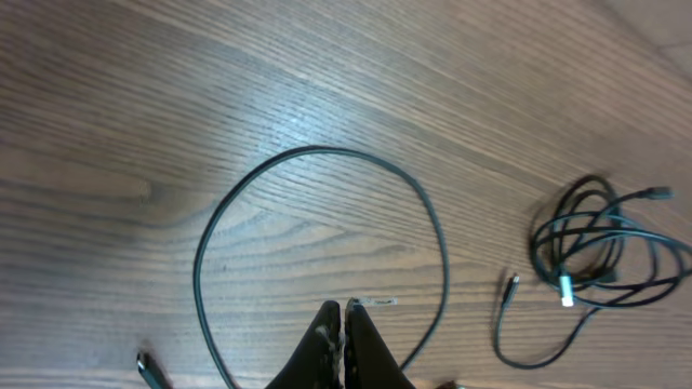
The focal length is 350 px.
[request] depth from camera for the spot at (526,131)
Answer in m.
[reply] The camera is 0.313m from the spot at (526,131).
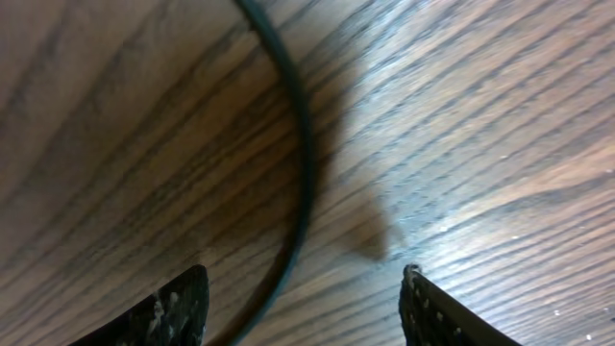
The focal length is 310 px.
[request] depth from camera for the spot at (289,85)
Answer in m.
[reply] The camera is 0.084m from the spot at (289,85).
